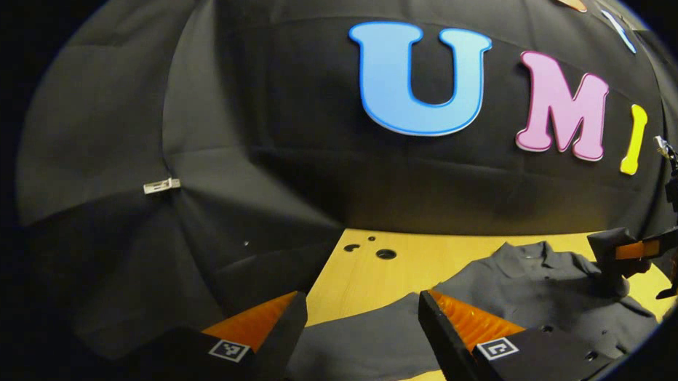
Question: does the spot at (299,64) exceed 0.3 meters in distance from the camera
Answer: Yes.

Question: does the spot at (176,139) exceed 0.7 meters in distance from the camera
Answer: No.

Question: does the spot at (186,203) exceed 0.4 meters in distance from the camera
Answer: Yes.

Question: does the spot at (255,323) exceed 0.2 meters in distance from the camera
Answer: No.

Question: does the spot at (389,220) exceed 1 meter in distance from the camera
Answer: No.

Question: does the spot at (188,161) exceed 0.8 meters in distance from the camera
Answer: No.

